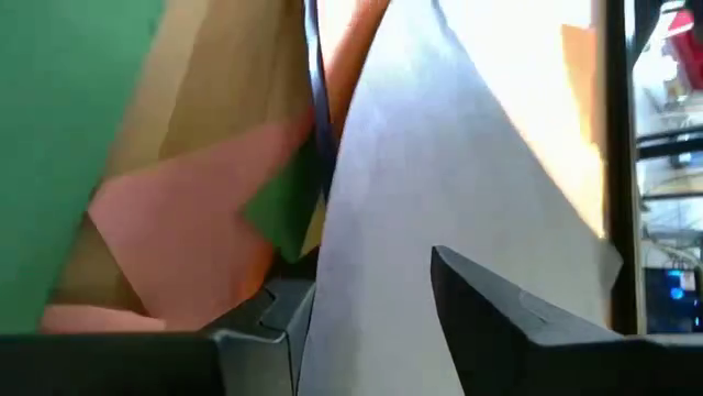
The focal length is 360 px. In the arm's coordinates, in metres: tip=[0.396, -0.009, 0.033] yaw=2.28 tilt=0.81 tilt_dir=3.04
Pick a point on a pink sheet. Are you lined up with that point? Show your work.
Pink sheet: at (191, 253)
Spot straight below the gripper: (314, 259)
Offset right in the picture: about -0.046 m
Offset up in the picture: about 0.002 m
Picture right, in the arm's axes = (cos(yaw), sin(yaw)) = (cos(2.28), sin(2.28)) = (-0.651, 0.759)
Picture up, in the arm's axes = (-sin(yaw), cos(yaw)) = (-0.759, -0.651)
Move = offset right * picture right + offset up * picture up = -0.046 * (-0.651, 0.759) + 0.002 * (-0.759, -0.651) = (0.028, -0.036) m
New position = tip + move = (0.396, -0.009) + (0.028, -0.036) = (0.424, -0.045) m
Length of the move = sqrt(0.028^2 + (-0.036)^2) = 0.046 m
Lined up (within 0.02 m)? 0.046 >= 0.02, so no
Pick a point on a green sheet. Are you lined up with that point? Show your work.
Green sheet: at (74, 42)
Spot straight below the gripper: (314, 259)
Offset right in the picture: about -0.083 m
Offset up in the picture: about 0.063 m
Picture right, in the arm's axes = (cos(yaw), sin(yaw)) = (cos(2.28), sin(2.28)) = (-0.651, 0.759)
Picture up, in the arm's axes = (-sin(yaw), cos(yaw)) = (-0.759, -0.651)
Move = offset right * picture right + offset up * picture up = -0.083 * (-0.651, 0.759) + 0.063 * (-0.759, -0.651) = (0.006, -0.104) m
New position = tip + move = (0.396, -0.009) + (0.006, -0.104) = (0.402, -0.113) m
Length of the move = sqrt(0.006^2 + (-0.104)^2) = 0.104 m
Lined up (within 0.02 m)? 0.104 >= 0.02, so no
